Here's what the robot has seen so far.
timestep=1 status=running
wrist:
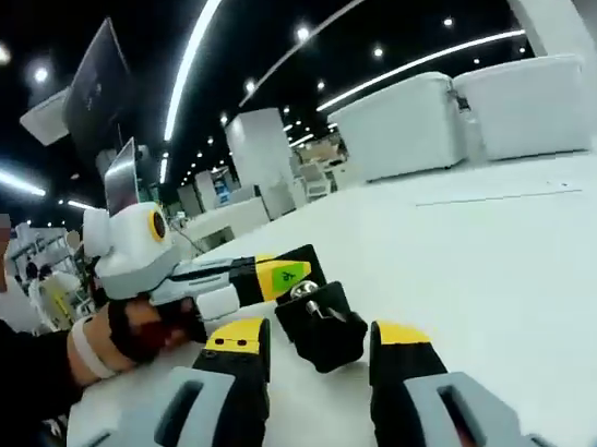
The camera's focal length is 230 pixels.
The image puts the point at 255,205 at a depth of 2.132 m.
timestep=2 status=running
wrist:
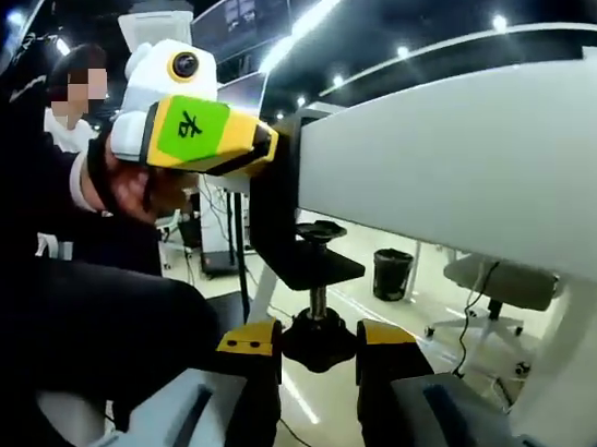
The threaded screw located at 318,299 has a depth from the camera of 0.098 m.
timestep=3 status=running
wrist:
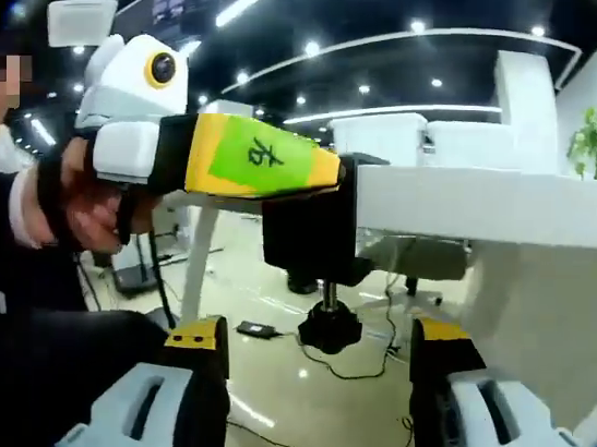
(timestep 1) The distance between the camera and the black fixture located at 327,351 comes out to 0.096 m.
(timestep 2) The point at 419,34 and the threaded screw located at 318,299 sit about 3.522 m from each other.
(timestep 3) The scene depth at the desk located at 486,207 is 0.055 m.
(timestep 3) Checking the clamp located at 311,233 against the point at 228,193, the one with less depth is the point at 228,193.
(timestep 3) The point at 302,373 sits 0.769 m from the camera.
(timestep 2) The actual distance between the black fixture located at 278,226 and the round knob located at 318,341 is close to 0.060 m.
